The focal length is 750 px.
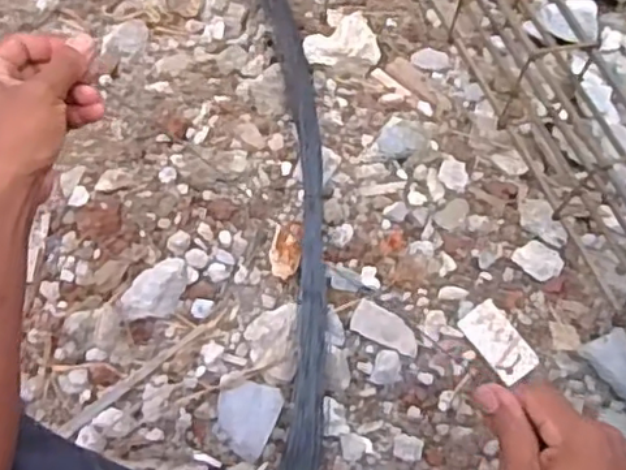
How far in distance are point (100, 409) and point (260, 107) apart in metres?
0.45

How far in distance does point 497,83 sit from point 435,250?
26.9 centimetres

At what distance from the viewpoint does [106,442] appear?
86.3 centimetres

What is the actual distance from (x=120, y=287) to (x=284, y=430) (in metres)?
0.27

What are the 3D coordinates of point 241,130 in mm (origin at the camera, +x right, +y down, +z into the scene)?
(-96, -139, 1008)

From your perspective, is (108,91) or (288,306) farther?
(108,91)

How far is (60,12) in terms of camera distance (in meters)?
1.19

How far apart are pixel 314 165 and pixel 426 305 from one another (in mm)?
222

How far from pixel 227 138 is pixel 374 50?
0.27 m

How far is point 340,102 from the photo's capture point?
105.4 cm

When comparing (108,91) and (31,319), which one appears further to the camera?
(108,91)

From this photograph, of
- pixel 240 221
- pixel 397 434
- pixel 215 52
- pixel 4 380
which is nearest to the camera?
pixel 4 380

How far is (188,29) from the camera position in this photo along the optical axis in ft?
3.70

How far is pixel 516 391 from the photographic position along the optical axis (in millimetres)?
484

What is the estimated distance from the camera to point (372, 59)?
1097 mm

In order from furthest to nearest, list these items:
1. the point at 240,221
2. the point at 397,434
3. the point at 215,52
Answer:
1. the point at 215,52
2. the point at 240,221
3. the point at 397,434

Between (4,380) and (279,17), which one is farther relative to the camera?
(279,17)

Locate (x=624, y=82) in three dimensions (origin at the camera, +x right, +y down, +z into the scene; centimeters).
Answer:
(46.5, -22.7, 113.6)

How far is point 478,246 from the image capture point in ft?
3.15

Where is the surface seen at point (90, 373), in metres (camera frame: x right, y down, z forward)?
(-0.268, 0.166, 0.897)

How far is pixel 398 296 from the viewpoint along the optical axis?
36.24 inches

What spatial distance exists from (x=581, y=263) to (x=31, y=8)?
91.2 cm

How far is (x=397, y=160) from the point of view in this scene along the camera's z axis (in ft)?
3.29
